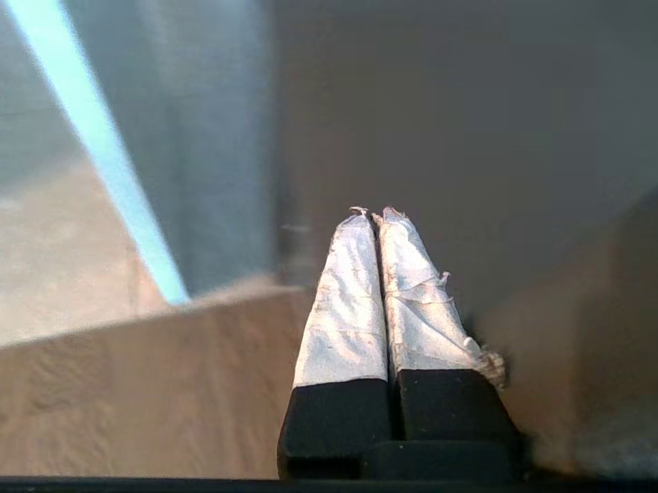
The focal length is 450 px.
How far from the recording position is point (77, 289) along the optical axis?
84.5 cm

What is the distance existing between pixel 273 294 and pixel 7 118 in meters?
0.794

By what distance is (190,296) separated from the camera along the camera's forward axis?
86.1 centimetres

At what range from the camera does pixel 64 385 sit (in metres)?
0.755

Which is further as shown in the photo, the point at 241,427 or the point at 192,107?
the point at 192,107

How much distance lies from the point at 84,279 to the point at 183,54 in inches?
28.54

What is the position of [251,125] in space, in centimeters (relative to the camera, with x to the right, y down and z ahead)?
(-19.0, -30.0, 111.1)

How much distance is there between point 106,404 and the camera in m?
0.744

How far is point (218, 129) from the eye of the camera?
111.3 cm

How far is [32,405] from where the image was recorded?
73.6cm

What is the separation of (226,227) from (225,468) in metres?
0.476

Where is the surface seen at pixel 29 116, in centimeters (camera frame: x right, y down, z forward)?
(-71.6, -31.2, 107.2)

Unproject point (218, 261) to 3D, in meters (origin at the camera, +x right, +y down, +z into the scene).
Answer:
(-0.226, 0.030, 0.919)

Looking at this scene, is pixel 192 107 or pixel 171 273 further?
pixel 192 107

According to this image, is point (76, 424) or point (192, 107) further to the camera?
point (192, 107)

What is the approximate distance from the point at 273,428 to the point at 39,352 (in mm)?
437

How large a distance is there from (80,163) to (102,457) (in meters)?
0.633

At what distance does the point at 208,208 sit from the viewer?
98.4cm

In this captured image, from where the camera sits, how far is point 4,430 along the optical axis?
2.341 ft

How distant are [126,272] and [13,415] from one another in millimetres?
295

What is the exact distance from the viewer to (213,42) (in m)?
1.288
